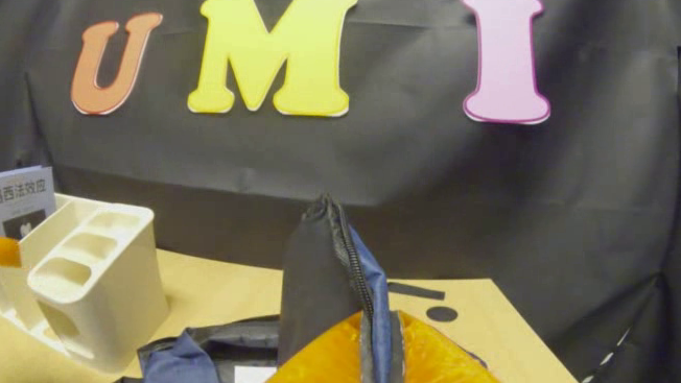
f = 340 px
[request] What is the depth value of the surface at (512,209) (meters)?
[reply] about 0.585 meters
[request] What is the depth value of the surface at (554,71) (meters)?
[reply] about 0.499 meters
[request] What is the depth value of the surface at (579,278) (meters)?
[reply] about 0.569 meters
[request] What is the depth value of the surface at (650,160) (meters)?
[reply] about 0.470 meters
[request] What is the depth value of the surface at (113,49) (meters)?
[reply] about 0.667 meters
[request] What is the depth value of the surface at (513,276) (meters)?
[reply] about 0.615 meters
